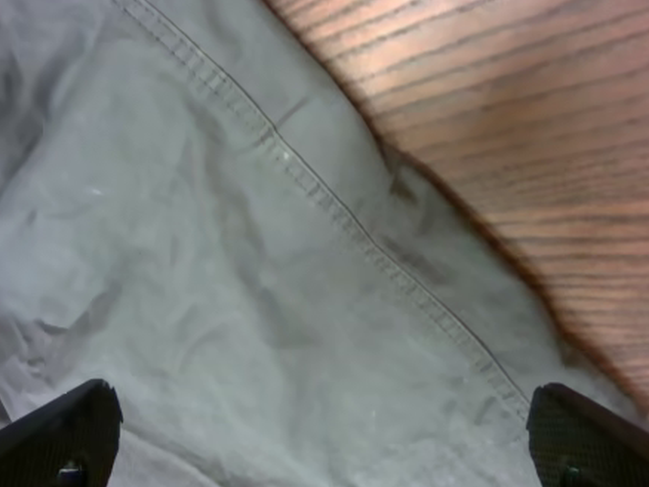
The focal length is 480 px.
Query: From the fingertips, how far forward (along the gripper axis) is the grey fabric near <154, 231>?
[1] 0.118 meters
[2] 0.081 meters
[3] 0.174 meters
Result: 3
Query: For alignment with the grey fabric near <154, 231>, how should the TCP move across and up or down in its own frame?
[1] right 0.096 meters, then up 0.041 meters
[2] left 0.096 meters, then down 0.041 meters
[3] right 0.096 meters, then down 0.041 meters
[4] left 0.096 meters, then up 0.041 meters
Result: 2
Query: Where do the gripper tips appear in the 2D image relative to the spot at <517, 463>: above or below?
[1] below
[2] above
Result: 2
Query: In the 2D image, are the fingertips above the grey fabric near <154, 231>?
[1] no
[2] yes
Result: 1
